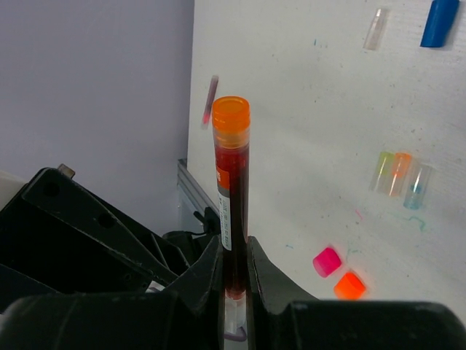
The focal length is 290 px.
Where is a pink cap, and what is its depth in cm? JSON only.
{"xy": [328, 262], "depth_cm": 33.5}
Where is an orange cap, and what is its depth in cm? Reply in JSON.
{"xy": [230, 109], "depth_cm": 6.7}
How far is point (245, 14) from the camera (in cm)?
41.7
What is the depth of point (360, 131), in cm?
28.4
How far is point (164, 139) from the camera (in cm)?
72.6
